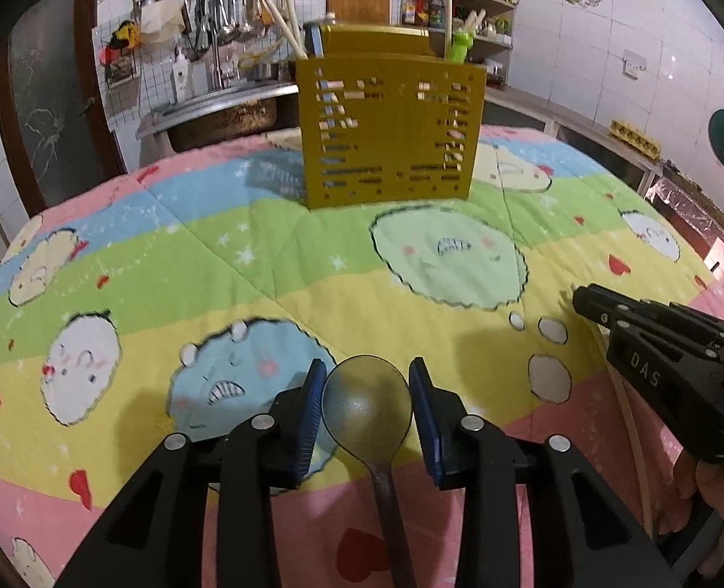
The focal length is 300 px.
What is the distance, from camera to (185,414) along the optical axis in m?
0.121

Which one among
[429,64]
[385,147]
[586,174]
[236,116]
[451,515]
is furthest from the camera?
[236,116]

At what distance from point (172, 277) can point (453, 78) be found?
26.0 centimetres

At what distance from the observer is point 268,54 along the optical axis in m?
1.060

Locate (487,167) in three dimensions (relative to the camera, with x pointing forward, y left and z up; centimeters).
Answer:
(30.2, -14.5, 14.7)

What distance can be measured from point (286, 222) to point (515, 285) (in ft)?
0.580

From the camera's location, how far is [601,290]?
0.464 feet

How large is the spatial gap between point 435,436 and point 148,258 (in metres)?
0.244

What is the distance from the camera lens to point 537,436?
114mm

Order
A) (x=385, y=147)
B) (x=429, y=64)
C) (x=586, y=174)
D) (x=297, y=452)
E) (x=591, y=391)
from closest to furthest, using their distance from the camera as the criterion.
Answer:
(x=297, y=452) → (x=591, y=391) → (x=429, y=64) → (x=385, y=147) → (x=586, y=174)

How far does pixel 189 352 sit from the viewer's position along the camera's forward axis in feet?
0.477

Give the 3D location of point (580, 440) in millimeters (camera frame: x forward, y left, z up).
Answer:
(108, -112, -75)

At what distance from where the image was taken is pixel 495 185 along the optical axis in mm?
275

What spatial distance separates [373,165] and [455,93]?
0.092m

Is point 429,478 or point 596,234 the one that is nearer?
point 429,478

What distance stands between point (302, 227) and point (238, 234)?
52 millimetres

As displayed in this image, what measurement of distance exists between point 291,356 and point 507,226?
0.200 metres

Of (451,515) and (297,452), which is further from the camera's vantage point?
(451,515)

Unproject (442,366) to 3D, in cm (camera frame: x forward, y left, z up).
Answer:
(14.3, -4.1, -3.7)

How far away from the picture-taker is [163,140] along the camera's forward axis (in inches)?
29.52

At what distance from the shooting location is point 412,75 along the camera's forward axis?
174 mm

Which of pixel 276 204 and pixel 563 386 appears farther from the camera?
pixel 276 204

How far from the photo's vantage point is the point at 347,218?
8.91 inches
